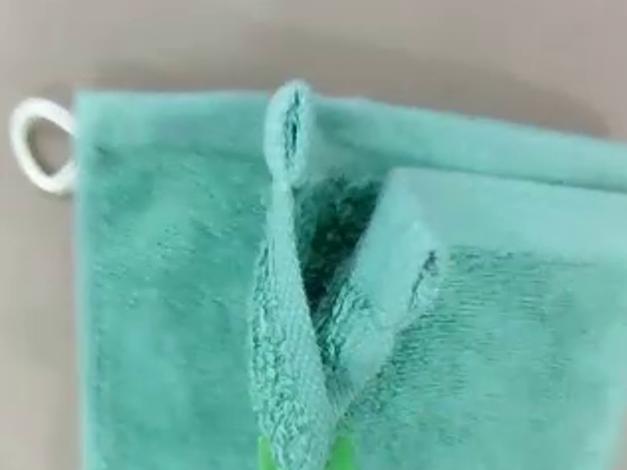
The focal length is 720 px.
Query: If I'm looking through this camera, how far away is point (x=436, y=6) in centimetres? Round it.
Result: Approx. 22 cm
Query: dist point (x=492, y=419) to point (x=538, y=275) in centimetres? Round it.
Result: Approx. 4 cm
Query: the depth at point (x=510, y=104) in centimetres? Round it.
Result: Approx. 22 cm
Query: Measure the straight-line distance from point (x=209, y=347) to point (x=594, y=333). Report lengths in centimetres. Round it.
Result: Approx. 12 cm
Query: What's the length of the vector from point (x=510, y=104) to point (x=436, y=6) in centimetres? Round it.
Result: Approx. 4 cm
